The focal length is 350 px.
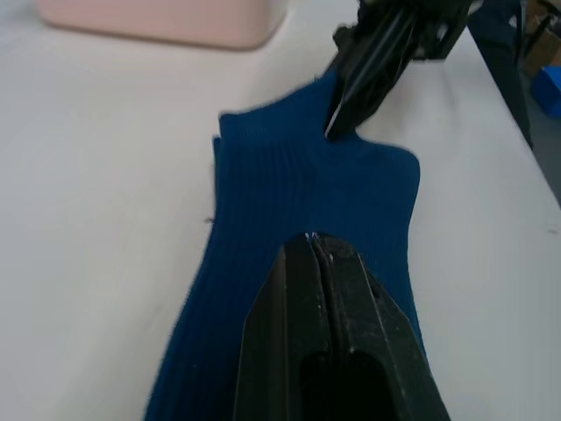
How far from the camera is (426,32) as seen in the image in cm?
17.1

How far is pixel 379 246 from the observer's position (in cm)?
13.3

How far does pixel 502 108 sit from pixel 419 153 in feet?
0.343

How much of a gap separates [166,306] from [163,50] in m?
0.250

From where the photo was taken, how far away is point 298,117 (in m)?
0.162

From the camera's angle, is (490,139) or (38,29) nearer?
(490,139)

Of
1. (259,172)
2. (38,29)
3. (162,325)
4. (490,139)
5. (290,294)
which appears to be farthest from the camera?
(38,29)

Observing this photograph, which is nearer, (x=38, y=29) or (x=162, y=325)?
(x=162, y=325)

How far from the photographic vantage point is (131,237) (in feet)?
0.463

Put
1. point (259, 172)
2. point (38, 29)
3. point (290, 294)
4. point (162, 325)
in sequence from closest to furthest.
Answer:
point (290, 294)
point (162, 325)
point (259, 172)
point (38, 29)

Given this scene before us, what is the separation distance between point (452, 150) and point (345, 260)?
162 mm

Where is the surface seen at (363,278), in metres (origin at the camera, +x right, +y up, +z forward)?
(0.017, -0.014, 0.069)

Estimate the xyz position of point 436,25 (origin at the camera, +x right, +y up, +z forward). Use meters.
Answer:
(0.077, 0.089, 0.169)

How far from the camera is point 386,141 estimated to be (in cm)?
20.3

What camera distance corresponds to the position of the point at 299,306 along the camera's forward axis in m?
0.062

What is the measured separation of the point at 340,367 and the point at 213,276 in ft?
0.214

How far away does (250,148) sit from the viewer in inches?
6.05

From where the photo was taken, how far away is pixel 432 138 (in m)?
0.210

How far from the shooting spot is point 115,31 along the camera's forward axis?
299 mm

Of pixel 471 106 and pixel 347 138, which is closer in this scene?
pixel 347 138

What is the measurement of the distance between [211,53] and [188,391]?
273 mm

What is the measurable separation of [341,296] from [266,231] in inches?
2.62

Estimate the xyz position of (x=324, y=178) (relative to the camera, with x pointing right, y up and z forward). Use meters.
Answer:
(0.019, 0.013, 0.150)
